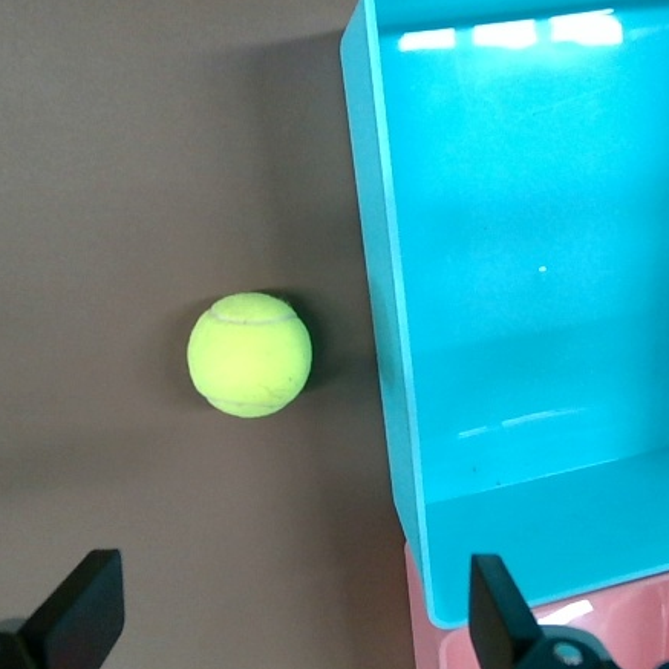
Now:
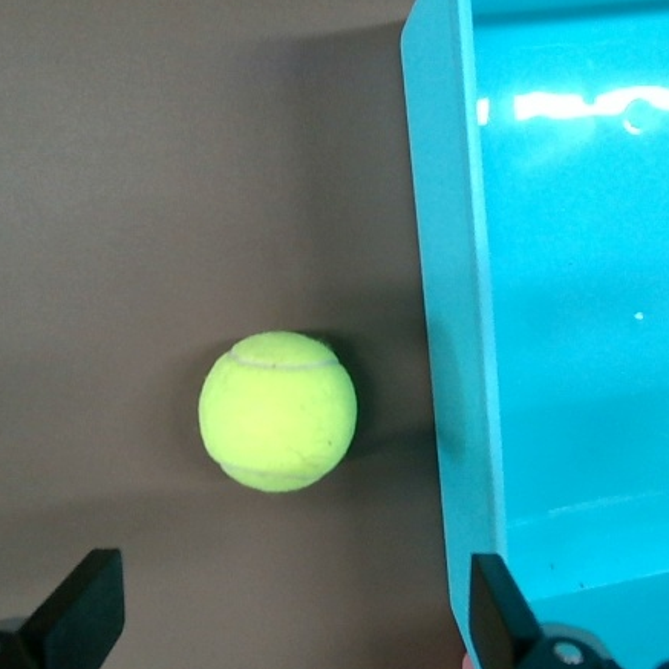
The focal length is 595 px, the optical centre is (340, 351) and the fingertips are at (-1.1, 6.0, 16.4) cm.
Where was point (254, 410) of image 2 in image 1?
[231, 356]
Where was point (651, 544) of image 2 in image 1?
[553, 451]
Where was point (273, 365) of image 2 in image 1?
[244, 321]
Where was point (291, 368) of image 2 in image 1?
[258, 323]
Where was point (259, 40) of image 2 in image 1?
[222, 49]
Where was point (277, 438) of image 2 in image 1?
[249, 377]
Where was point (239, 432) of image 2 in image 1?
[220, 373]
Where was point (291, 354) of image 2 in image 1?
[258, 312]
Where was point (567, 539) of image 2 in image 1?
[485, 449]
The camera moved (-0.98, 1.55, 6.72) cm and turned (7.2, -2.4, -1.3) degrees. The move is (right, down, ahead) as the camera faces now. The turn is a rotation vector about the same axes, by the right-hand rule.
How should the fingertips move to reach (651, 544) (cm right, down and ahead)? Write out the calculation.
Match in image 1: (553, 451)
Lens distortion: small
Without the rotation = (553, 451) rotated by (-7.2, 2.4, 1.3) degrees = (585, 538)
Parallax in x = 585 - 651 = -66 px
Pixels from centre = 585 - 340 = 245 px
Depth = (focal length * move right - pixels from centre * move ahead) / parallax = (595 * (-0.98) - 245 * 6.72) / (-66) = (-583.1 - 1646.4) / (-66) = -2229.5 / (-66) = 33.8 cm
Right of the camera: about 17.9 cm
Down from the camera: about 11.1 cm
Offset = (right, down, depth) - fingertips = (17.9, 11.1, 33.8) - (-1.1, 6.0, 16.4) = (19.0, 5.1, 17.4) cm
Between the fingers? no
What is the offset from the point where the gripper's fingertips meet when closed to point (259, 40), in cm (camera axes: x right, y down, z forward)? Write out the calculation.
Match in image 1: (222, 49)
Lens distortion: small
Without the rotation = (222, 49) rotated by (-7.2, 2.4, 1.3) degrees = (259, 137)
Parallax in y = 137 - 40 = 97 px
Pixels from centre = 137 - 351 = -214 px
Depth = (focal length * move down - pixels from centre * move ahead) / parallax = (595 * 1.55 - (-214) * 6.72) / 97 = (922.25 - (-1438.08)) / 97 = 2360.33 / 97 = 24.3 cm
Right of the camera = (x - centre x) * depth / focal length = (259 - 340) * 24.3 / 595 = -3.3 cm
Down from the camera = (y - centre y) * depth / focal length = (40 - 351) * 24.3 / 595 = -12.7 cm
Offset = (right, down, depth) - fingertips = (-3.3, -12.7, 24.3) - (-1.1, 6.0, 16.4) = (-2.2, -18.7, 7.9) cm
Between the fingers? no
